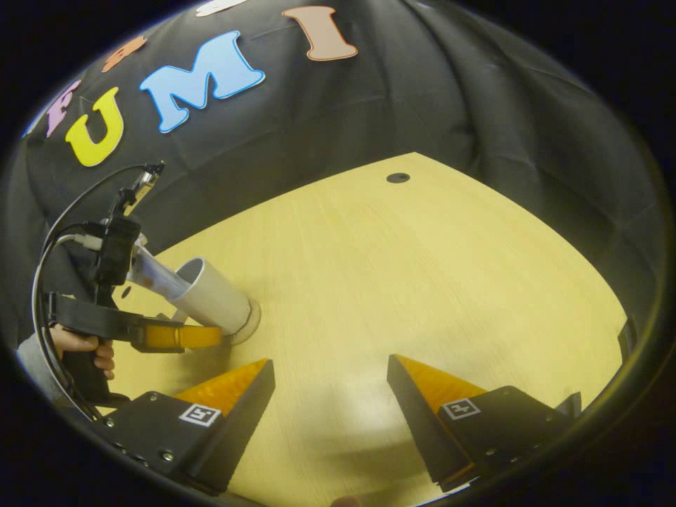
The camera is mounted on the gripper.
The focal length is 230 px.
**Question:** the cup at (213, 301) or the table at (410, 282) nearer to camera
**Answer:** cup

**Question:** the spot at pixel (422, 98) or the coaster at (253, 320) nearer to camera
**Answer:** coaster at (253, 320)

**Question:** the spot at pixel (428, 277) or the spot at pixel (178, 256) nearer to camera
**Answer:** spot at pixel (428, 277)

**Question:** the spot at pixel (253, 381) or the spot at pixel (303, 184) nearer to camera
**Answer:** spot at pixel (253, 381)

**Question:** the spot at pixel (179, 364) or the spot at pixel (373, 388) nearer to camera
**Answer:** spot at pixel (373, 388)

